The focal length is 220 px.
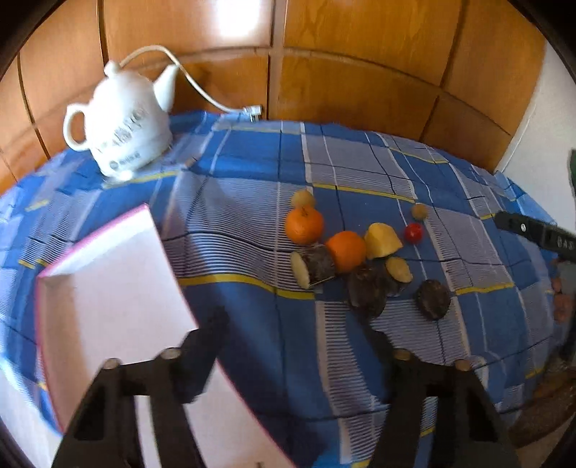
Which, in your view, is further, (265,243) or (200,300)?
(265,243)

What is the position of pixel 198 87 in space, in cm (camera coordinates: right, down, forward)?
(-14.9, -27.7, 27.7)

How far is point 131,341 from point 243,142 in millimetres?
325

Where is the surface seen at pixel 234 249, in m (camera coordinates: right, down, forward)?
(-0.047, -0.001, 0.195)

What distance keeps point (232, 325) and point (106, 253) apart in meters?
0.180

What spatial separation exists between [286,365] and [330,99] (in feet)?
1.583

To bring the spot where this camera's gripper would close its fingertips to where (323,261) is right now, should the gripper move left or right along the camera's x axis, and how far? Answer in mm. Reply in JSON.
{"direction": "right", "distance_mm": 31}

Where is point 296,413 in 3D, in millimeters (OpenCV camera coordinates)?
(7, 115, 126)

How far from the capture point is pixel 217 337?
3.59 inches

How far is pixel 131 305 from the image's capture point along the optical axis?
0.550 feet

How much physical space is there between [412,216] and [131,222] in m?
0.358

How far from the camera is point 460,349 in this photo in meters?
0.168

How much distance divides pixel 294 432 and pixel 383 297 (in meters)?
0.135

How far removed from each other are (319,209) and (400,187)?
0.160 meters

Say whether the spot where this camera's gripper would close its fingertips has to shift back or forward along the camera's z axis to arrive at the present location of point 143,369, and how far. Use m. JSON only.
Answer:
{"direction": "back", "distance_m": 0.068}

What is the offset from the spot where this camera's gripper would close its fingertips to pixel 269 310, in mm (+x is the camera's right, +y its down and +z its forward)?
(-13, 11, 33)

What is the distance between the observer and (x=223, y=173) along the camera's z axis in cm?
27.8

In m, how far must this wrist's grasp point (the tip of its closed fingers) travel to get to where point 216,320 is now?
0.047

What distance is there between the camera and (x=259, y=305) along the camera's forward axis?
165mm

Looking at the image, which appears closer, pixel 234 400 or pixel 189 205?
pixel 234 400

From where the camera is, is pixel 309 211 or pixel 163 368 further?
pixel 309 211

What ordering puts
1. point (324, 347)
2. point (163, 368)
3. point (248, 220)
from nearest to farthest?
point (163, 368) → point (324, 347) → point (248, 220)

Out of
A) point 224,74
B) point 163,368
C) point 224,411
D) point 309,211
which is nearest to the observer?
point 163,368

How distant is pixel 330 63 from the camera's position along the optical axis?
1.038 ft

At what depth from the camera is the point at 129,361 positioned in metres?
0.138

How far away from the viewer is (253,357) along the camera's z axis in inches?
5.76

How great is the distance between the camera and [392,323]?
18.5cm
